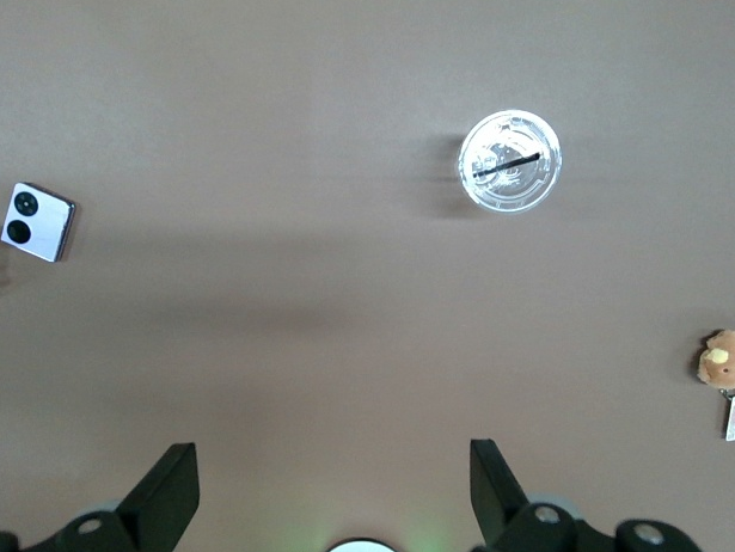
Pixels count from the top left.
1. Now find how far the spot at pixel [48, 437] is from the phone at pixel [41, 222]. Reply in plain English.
roughly 33.1 cm
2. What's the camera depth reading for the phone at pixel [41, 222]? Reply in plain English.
It's roughly 59.7 cm from the lens.
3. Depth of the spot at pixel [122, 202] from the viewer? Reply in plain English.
Somewhere near 60.6 cm.
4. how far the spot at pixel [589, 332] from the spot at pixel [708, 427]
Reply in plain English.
Looks like 22.8 cm.
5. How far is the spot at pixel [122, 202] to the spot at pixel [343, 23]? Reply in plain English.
About 36.4 cm, straight-line.
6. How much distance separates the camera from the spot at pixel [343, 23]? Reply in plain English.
It's roughly 55.3 cm from the lens.
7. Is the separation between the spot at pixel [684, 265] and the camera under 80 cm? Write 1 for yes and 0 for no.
1
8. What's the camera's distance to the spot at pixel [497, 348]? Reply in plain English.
Roughly 63.4 cm.
